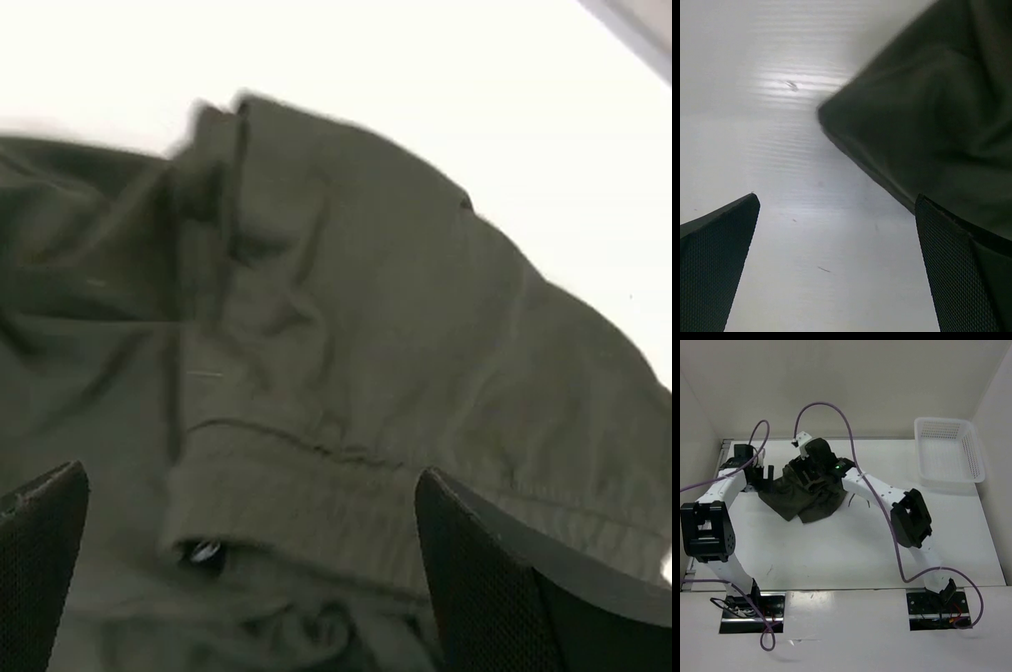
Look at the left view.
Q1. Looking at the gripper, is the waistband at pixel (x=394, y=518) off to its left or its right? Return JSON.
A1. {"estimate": "right"}

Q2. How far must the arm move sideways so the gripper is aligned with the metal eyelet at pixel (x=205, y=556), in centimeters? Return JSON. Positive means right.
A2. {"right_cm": -2.0}

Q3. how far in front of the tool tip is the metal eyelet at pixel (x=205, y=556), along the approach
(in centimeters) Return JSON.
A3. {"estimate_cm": 2.9}

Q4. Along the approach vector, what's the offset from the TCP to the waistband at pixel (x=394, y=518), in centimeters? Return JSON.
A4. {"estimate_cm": 3.7}

